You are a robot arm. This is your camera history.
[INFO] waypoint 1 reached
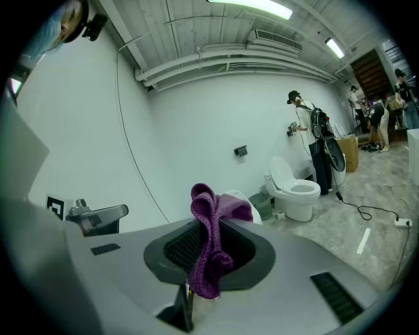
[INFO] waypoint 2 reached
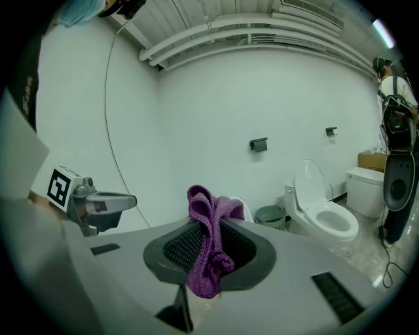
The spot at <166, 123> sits 4 ft from the camera.
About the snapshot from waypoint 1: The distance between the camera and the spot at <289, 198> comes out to 3 ft.
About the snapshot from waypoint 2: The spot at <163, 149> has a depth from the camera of 4 ft.
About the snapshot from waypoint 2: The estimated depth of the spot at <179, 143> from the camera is 4 ft.
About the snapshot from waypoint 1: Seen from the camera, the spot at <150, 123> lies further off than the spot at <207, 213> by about 4 ft.
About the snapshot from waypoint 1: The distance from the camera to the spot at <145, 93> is 4 ft.
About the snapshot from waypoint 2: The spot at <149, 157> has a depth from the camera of 3 ft.
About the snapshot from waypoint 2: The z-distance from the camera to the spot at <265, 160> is 3 ft.
